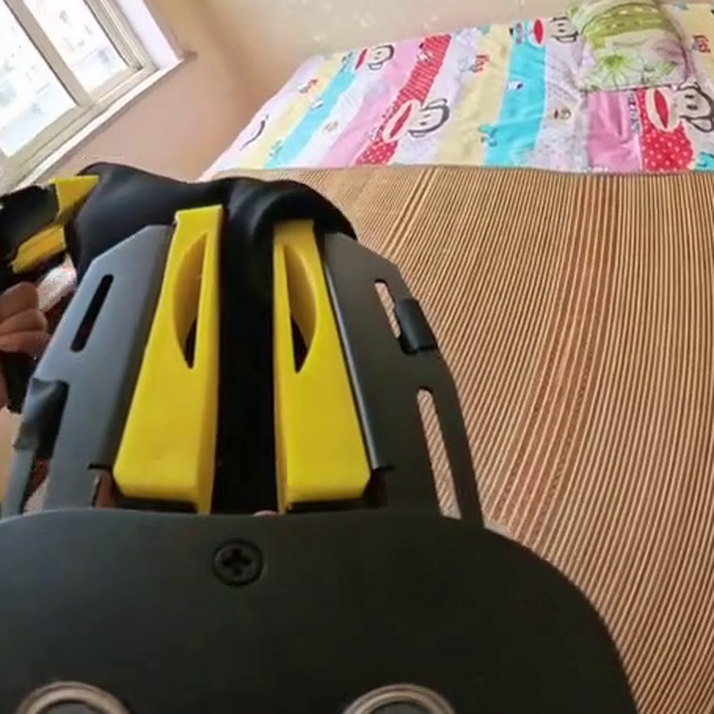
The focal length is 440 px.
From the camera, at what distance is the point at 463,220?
0.89m

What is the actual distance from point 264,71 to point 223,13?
38.6 centimetres

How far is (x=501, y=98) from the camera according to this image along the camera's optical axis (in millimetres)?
1076

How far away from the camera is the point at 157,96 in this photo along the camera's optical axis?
164.4 cm

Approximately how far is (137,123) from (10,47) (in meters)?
0.72

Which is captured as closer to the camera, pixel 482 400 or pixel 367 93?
pixel 482 400

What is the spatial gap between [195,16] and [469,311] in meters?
2.09

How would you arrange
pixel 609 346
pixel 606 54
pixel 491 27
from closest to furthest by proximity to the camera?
pixel 609 346
pixel 606 54
pixel 491 27

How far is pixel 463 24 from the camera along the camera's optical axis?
4.520 feet

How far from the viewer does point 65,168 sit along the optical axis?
138.9 centimetres

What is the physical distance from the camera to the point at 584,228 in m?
0.77

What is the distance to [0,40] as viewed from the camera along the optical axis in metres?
1.10

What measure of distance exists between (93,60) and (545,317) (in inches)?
87.76

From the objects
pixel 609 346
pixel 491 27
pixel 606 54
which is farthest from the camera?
pixel 491 27

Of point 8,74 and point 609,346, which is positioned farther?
point 8,74

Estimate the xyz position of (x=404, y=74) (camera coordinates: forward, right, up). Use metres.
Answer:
(1.363, 0.218, 0.972)

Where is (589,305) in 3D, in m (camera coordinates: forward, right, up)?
(0.692, 0.382, 0.062)

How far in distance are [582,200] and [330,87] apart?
118.5 cm

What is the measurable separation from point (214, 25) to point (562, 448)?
236.9cm

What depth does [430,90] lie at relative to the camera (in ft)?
4.04

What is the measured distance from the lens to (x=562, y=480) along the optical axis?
0.58 metres

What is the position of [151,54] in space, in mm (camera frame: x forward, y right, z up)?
(1674, -992, 1506)

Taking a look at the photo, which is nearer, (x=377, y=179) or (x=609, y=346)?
(x=609, y=346)
